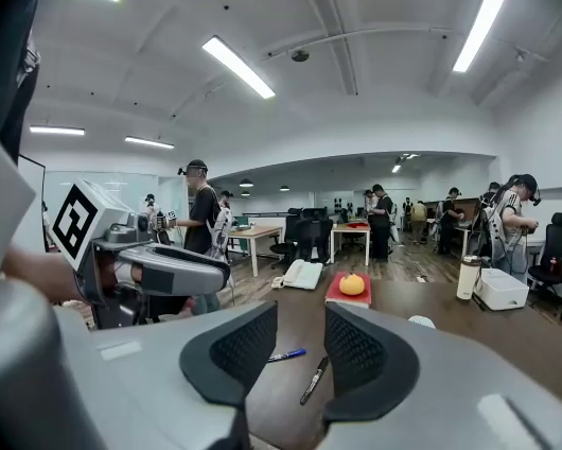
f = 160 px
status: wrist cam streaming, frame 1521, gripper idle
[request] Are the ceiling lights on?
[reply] Yes, they're lit
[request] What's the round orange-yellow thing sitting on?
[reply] A red, flat, box-like object
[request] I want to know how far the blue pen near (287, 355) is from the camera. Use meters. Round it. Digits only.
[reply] 0.4
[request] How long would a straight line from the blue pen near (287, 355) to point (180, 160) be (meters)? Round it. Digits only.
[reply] 6.3
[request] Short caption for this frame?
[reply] Gripper over a table in a busy workshop
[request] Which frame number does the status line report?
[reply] The status line reports frame 1521.
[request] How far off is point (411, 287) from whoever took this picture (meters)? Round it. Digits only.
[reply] 0.6
